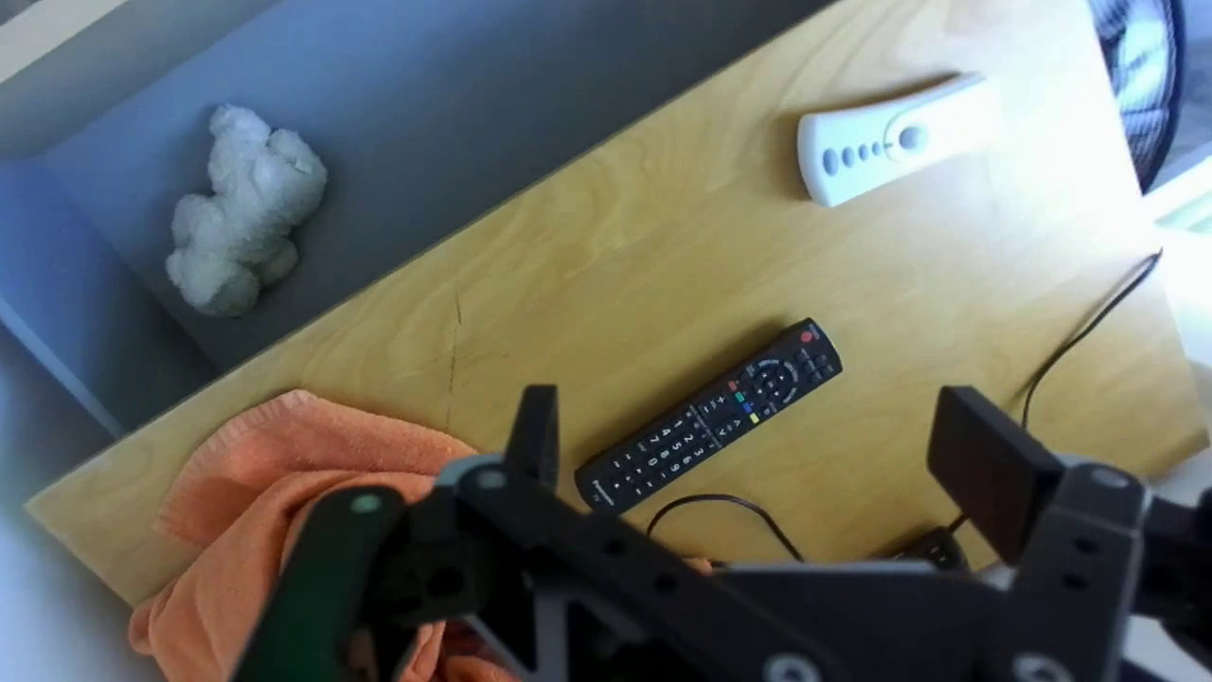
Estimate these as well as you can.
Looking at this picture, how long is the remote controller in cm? approximately 21.1 cm
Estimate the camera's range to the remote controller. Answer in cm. approximately 50.2 cm
